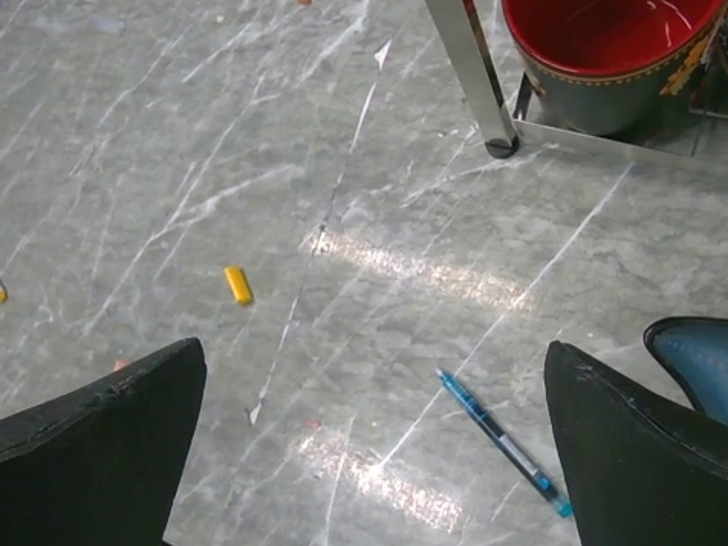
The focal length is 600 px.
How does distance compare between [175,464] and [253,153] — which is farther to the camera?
[253,153]

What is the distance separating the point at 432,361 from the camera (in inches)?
16.19

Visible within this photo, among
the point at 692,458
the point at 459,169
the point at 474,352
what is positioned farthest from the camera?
the point at 459,169

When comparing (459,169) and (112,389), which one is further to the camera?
(459,169)

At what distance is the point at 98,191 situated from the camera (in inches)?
22.68

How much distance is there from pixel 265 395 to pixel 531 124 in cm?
27.2

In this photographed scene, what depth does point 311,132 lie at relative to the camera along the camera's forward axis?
492mm

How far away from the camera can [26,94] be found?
65.0 cm

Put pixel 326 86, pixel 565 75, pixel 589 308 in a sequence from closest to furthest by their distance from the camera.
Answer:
pixel 565 75
pixel 589 308
pixel 326 86

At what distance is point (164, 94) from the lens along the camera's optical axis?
56.8cm

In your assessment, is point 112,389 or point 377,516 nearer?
point 112,389

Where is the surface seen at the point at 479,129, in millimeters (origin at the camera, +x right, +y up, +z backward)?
(78, 96, -402)

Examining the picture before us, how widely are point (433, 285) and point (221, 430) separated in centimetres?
20.1

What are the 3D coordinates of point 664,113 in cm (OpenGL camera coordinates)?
(17.3, 9.2, -33.7)

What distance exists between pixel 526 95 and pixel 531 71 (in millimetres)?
98

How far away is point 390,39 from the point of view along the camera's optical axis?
18.88 inches

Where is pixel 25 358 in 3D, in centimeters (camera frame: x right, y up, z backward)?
(-31.5, -8.0, -57.0)

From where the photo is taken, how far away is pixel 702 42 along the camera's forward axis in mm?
271

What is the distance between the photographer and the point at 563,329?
14.97 inches

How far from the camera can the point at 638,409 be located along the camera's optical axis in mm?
96

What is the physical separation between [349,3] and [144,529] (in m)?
0.474

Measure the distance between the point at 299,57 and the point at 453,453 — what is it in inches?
13.53

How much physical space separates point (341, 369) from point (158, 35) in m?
0.380
